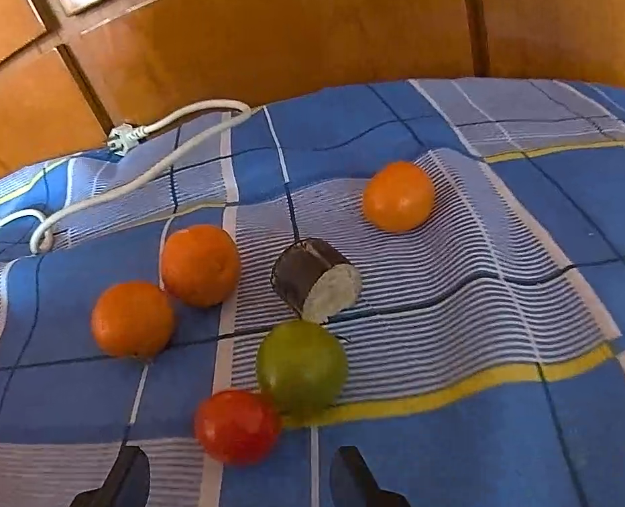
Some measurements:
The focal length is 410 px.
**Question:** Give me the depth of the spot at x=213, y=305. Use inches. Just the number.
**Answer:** 7.6

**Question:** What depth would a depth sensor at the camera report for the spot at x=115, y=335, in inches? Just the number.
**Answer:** 6.4

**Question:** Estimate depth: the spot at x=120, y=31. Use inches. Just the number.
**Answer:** 12.8

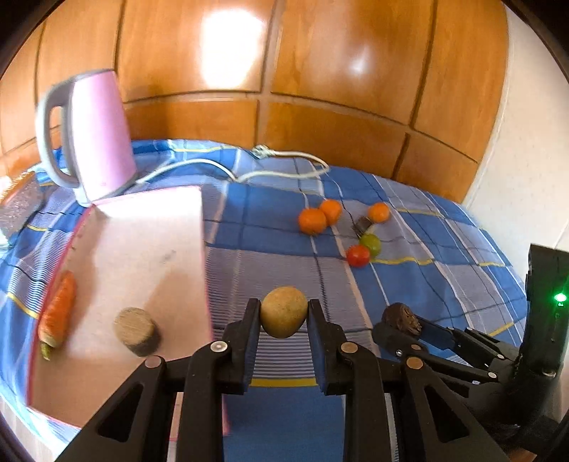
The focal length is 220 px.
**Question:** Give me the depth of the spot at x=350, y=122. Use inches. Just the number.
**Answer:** 17.6

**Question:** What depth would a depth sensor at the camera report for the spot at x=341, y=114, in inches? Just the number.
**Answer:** 17.1

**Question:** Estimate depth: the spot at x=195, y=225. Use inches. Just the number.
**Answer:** 10.5

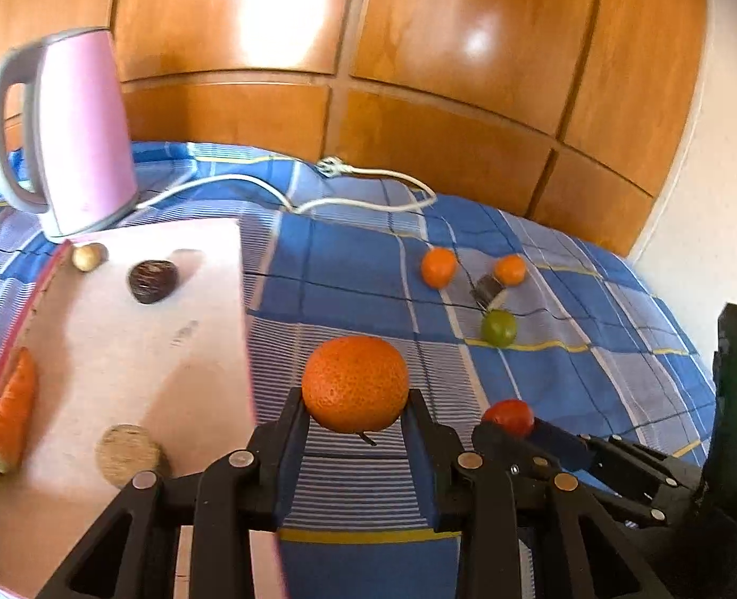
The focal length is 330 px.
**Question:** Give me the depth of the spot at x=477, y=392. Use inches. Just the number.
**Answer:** 9.0

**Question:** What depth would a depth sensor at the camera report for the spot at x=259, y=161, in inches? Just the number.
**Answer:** 17.2

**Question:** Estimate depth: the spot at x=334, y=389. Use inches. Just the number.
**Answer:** 4.0

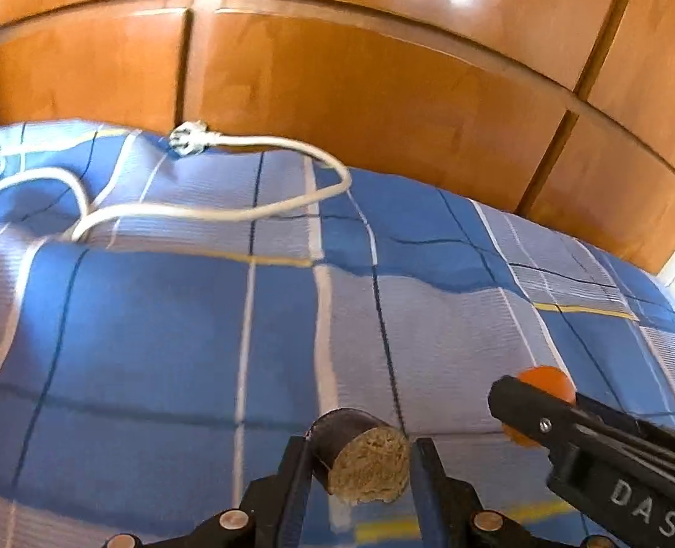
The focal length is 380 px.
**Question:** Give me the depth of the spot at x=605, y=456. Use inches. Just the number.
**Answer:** 2.5

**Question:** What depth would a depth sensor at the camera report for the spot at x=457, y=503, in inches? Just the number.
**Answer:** 2.9

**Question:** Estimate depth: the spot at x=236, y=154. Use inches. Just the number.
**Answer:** 11.9

